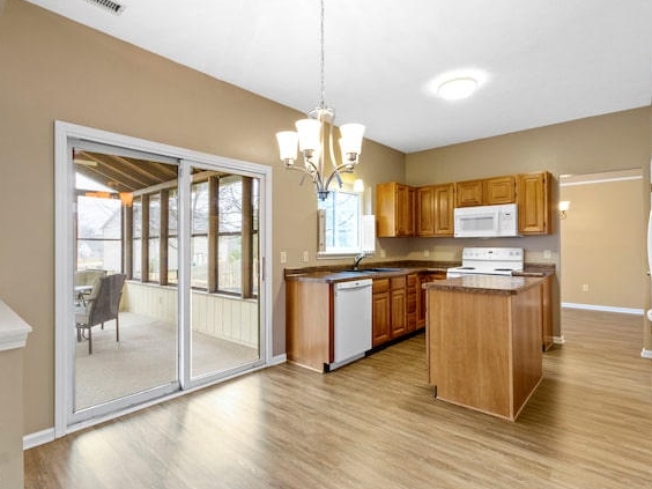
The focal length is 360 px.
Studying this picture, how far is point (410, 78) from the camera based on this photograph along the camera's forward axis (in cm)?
337

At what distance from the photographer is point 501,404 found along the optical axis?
2.69 meters

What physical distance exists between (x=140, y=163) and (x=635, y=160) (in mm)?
5257

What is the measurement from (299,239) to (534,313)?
2404mm

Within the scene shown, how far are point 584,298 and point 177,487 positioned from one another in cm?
785

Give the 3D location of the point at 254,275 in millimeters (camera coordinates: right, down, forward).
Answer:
(-737, 321, 3700)

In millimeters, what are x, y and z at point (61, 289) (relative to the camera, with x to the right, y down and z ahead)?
(-1757, 299, 2352)

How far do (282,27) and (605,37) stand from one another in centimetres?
241

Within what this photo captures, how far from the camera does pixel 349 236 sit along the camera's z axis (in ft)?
16.9

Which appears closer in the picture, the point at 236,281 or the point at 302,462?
the point at 302,462

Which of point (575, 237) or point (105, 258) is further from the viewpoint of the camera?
point (575, 237)

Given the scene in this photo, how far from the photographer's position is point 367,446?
2273mm

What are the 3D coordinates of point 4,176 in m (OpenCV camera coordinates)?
(-1.96, -0.42, 2.15)

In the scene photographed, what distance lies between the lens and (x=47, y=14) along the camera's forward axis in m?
2.33

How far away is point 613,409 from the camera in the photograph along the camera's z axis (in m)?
2.79

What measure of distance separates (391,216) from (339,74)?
2448mm

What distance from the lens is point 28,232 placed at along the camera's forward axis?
88.1 inches

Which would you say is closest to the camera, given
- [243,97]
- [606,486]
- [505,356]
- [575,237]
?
[606,486]

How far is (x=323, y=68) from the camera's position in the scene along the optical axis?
307 centimetres

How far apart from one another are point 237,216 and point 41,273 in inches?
66.6

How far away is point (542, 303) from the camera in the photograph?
168 inches

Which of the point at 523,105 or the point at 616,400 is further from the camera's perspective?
the point at 523,105

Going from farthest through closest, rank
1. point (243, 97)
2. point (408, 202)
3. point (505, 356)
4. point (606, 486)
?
point (408, 202), point (243, 97), point (505, 356), point (606, 486)
